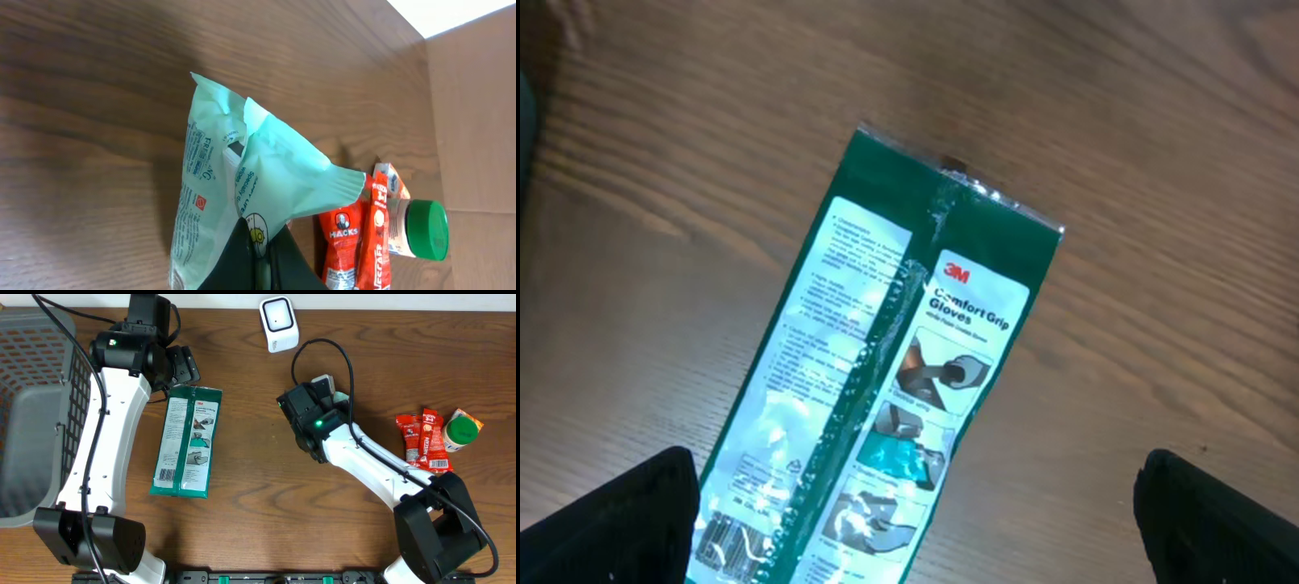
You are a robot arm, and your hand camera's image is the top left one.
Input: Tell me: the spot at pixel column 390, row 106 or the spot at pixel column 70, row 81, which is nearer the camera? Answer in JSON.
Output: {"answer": "spot at pixel column 70, row 81"}
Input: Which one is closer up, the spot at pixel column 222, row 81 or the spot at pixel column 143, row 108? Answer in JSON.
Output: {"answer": "spot at pixel column 143, row 108"}
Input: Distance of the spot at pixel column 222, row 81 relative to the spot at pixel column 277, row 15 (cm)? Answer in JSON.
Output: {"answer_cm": 11.8}
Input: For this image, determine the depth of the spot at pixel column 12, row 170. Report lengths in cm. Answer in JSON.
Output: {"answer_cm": 13.6}
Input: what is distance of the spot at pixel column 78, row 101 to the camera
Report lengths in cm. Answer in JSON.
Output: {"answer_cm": 15.9}
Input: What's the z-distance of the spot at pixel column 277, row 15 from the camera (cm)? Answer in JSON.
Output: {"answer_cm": 29.0}
